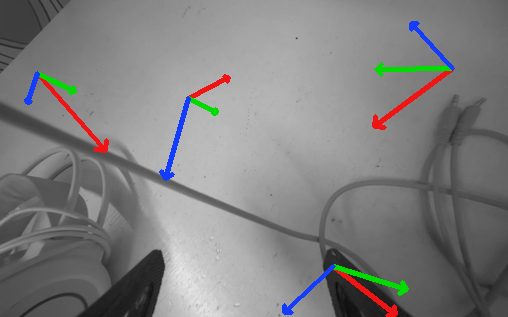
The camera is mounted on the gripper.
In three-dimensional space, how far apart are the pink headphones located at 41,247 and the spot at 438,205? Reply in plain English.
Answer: distance from the pink headphones located at 41,247 to the spot at 438,205 is roughly 11.6 in
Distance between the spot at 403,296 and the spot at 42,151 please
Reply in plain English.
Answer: Measured point to point, the spot at 403,296 and the spot at 42,151 are 17.5 in apart.
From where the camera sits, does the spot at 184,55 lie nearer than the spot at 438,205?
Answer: Nope
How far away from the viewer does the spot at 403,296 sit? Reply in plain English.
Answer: The camera is separated from the spot at 403,296 by 4.8 in.
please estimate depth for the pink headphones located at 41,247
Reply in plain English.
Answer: The pink headphones located at 41,247 has a depth from the camera of 5.1 in.
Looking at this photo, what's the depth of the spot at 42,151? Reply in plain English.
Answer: From the lens, the spot at 42,151 is about 10.4 in away.
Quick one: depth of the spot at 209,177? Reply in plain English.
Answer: From the lens, the spot at 209,177 is about 7.3 in away.
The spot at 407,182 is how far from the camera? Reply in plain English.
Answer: The range from the camera to the spot at 407,182 is 5.5 in.
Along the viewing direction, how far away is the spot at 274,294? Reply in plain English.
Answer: Relative to the camera, the spot at 274,294 sits at a depth of 5.6 in.
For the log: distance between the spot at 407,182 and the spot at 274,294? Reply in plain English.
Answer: Measured in 3D, the distance from the spot at 407,182 to the spot at 274,294 is 5.3 in.
